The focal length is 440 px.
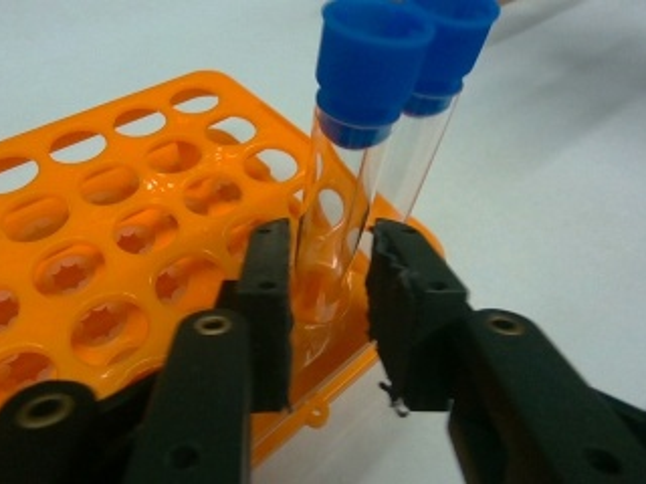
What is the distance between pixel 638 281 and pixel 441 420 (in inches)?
4.46

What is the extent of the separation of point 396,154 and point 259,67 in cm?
21.2

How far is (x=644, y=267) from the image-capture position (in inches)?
7.84

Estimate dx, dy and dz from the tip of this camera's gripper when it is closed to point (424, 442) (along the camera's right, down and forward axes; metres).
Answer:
(0.031, 0.056, 0.027)

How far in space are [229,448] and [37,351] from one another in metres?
0.07

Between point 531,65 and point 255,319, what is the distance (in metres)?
0.30

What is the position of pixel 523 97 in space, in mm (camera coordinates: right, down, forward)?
(121, -87, 274)

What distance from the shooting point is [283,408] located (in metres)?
0.08

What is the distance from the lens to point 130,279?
0.11 m

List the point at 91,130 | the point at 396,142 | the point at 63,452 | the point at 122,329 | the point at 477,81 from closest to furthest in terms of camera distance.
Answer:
the point at 63,452
the point at 396,142
the point at 122,329
the point at 91,130
the point at 477,81

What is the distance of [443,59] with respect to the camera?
6.6 centimetres

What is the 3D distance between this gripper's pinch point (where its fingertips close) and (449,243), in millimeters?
97

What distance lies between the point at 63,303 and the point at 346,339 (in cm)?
6.9

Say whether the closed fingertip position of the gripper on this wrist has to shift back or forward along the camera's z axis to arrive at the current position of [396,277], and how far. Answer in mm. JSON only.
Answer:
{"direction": "back", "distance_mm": 34}

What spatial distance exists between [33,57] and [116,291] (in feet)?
0.73

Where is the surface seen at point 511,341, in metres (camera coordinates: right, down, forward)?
(0.028, 0.015, 0.068)

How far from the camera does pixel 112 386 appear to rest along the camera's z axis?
80 mm

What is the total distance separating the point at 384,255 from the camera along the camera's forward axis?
0.09 meters

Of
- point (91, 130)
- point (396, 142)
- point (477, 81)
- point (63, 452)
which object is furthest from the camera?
point (477, 81)

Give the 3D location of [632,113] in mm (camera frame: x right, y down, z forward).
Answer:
(184, -77, 274)

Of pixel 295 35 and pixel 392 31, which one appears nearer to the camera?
pixel 392 31

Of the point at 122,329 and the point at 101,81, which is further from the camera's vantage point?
the point at 101,81

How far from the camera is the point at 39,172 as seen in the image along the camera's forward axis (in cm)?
12.8

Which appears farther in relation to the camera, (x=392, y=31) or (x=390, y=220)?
(x=390, y=220)

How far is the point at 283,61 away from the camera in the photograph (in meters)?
0.27

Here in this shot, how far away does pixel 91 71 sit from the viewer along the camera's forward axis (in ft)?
0.81

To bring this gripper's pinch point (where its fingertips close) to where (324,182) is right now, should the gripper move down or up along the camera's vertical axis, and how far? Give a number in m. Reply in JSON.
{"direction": "up", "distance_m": 0.017}
